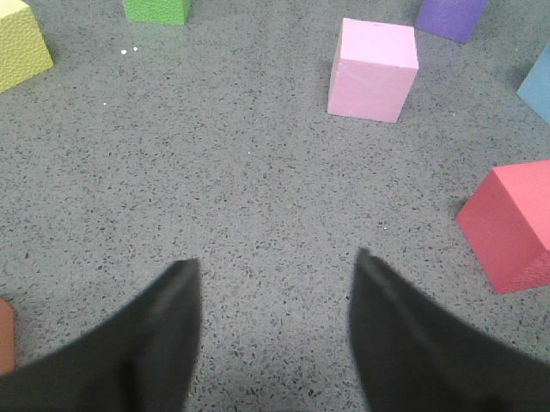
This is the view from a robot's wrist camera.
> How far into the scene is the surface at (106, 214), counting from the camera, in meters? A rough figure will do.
0.30 meters
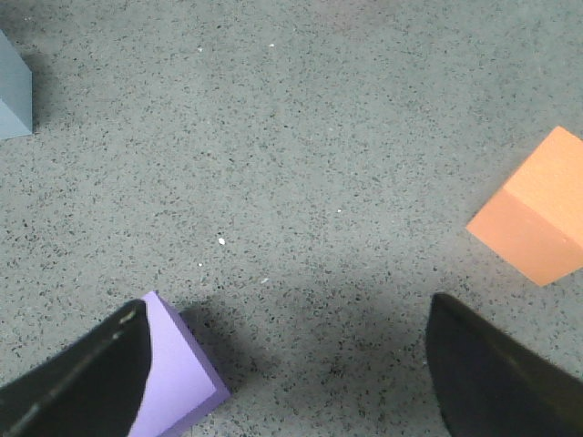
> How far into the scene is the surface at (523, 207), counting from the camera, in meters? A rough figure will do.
0.25 meters
